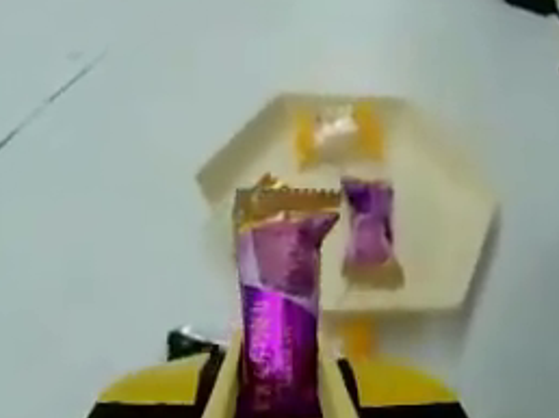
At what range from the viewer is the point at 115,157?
381mm

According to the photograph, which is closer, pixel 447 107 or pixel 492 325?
pixel 492 325

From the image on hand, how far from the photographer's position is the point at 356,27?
0.52 m

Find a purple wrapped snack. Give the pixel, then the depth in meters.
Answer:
[280,312], 0.137 meters

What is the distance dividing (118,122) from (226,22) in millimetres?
208

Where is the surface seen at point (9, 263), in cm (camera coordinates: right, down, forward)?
(-20.7, 4.6, 31.0)

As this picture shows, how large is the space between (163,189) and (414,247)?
0.649ft

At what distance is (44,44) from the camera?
51.0 cm

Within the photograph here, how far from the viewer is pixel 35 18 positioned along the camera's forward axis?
562 millimetres

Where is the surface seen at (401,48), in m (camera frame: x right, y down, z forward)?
(0.142, -0.181, 0.490)

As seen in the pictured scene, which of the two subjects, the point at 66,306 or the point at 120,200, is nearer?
the point at 66,306

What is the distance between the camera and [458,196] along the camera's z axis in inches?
13.49

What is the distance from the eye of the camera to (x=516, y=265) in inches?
12.20

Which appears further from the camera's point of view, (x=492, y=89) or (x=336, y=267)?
(x=492, y=89)

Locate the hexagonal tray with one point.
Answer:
(443,280)

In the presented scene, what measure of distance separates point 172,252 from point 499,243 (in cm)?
24.4

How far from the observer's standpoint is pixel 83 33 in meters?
0.52

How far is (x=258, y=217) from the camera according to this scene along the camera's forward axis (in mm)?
157

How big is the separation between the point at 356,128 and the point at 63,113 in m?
0.29
